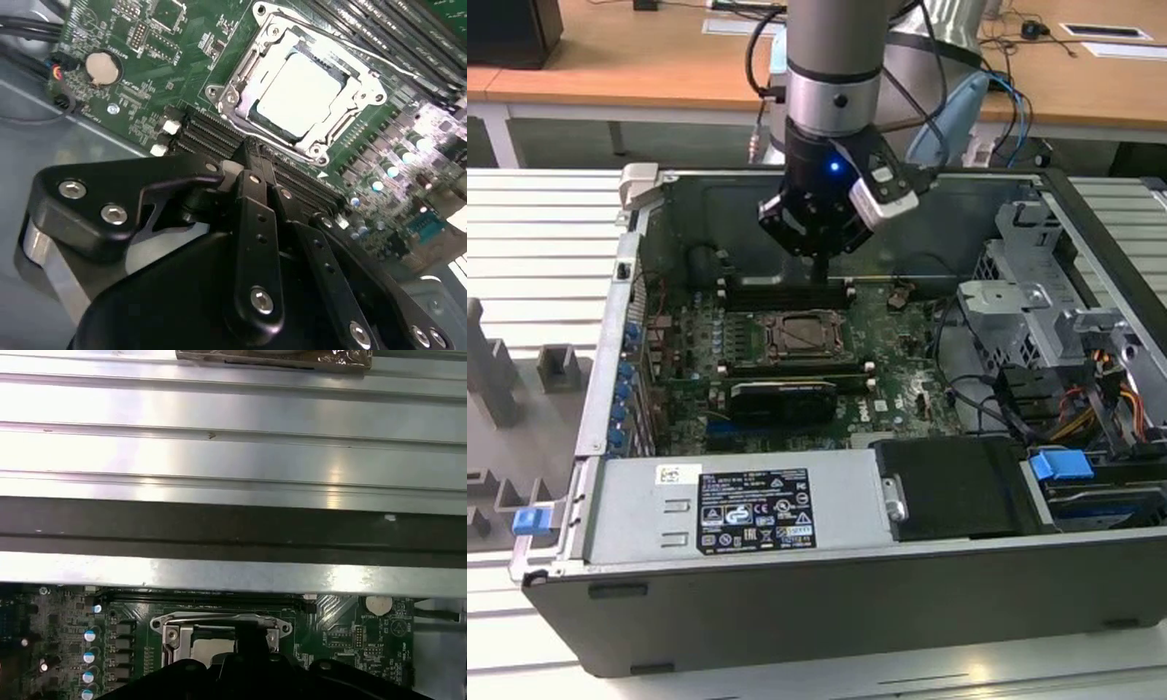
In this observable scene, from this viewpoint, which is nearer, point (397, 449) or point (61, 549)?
point (61, 549)

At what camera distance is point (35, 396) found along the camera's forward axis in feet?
0.767

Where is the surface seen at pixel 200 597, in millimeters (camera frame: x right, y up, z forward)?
(-23, -50, 209)

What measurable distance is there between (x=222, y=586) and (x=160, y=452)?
200mm

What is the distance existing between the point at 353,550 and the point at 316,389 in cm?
21.8

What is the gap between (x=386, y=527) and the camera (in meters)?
0.063

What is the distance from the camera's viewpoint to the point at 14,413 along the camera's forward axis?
233mm

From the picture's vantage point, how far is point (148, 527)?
61 mm

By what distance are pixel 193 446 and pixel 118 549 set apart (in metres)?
0.193

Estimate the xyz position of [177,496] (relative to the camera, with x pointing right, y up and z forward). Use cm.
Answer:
(-4.5, 2.7, 24.1)

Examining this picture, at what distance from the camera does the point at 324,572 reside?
0.063m

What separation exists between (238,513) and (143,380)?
0.224 meters

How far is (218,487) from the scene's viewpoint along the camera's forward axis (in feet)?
0.792

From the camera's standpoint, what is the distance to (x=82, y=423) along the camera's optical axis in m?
0.234

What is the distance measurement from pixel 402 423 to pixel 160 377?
206mm

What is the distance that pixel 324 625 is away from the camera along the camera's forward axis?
21.2 cm

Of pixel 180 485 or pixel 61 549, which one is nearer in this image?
pixel 61 549

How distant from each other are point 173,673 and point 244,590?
58 millimetres

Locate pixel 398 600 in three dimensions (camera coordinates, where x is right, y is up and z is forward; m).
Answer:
(0.124, -0.054, 0.214)

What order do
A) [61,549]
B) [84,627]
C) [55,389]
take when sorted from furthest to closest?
1. [55,389]
2. [84,627]
3. [61,549]

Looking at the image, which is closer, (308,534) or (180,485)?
(308,534)

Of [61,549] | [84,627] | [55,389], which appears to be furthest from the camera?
[55,389]

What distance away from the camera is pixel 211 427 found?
0.239 meters
